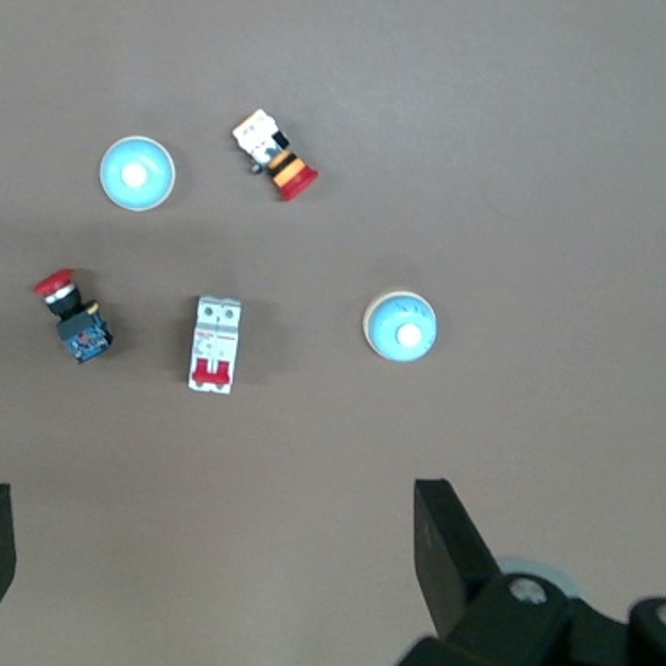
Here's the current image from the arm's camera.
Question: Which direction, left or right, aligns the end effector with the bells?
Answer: left

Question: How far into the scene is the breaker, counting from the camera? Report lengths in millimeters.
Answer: around 558 mm

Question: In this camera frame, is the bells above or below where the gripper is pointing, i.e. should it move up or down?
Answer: up

